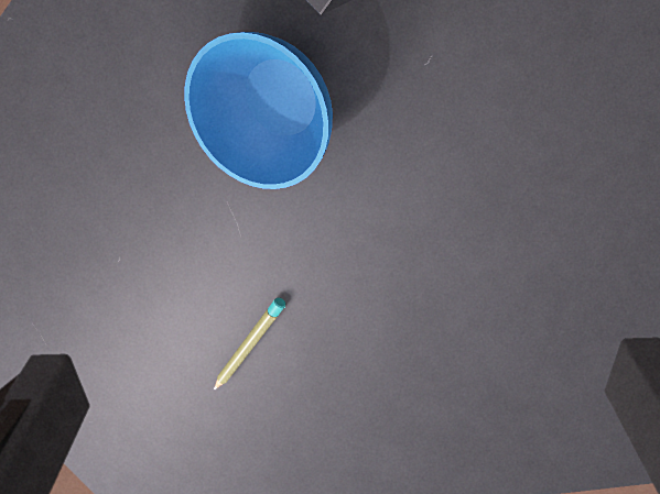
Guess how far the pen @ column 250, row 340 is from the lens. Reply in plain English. In camera coordinates, the pen @ column 250, row 340 has a depth of 449 mm.
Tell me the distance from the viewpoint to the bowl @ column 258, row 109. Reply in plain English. Along the camera's viewing axis, the bowl @ column 258, row 109 is 343 mm out.
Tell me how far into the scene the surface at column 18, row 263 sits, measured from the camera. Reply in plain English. The surface at column 18, row 263 lies at roughly 529 mm from the camera.
